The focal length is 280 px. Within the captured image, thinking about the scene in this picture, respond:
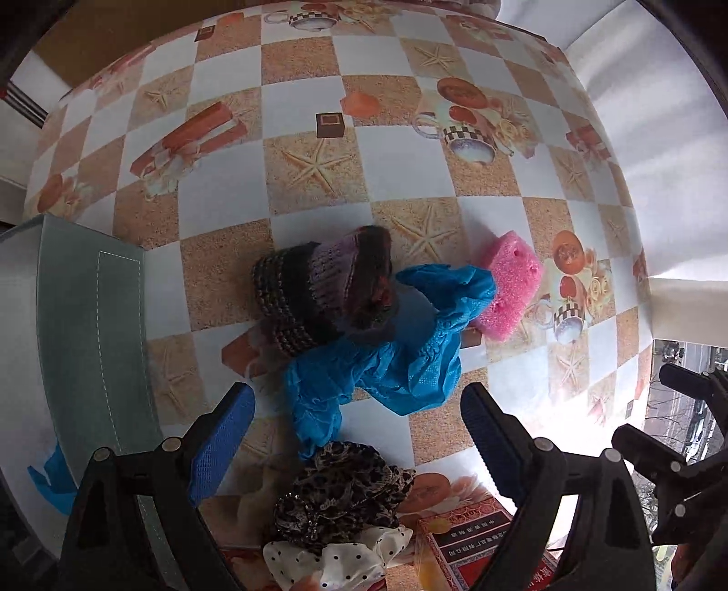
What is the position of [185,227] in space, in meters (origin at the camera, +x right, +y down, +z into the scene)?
(-0.117, -0.056, 0.159)

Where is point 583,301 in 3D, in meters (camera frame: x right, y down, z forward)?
(0.215, -0.008, 0.202)

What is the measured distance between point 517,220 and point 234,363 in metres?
0.235

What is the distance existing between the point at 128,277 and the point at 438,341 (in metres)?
0.190

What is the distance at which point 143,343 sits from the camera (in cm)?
15.2

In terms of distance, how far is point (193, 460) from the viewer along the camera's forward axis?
0.061m

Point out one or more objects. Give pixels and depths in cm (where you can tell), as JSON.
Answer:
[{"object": "blue scrap", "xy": [50, 477]}, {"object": "dark knitted hat", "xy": [318, 291], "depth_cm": 12.9}, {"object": "pink sponge", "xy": [509, 286], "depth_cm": 16.7}, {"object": "crumpled blue cloth", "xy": [386, 358], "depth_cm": 12.9}, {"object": "grey-green fabric box", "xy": [91, 345]}, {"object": "leopard-print scrunchie", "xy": [341, 491], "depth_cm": 13.4}]

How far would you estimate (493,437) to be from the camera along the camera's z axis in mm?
77

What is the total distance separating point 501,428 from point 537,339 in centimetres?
15.6

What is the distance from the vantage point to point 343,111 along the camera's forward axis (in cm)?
17.2

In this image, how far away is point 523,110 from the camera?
0.194 m

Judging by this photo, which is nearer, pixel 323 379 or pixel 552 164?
pixel 323 379

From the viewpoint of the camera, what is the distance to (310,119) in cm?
16.9

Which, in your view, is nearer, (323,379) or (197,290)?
(323,379)

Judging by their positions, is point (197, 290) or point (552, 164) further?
point (552, 164)

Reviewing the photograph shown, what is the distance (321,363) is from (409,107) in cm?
20.1

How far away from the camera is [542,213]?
19.5 centimetres

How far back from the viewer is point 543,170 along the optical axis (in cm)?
19.6
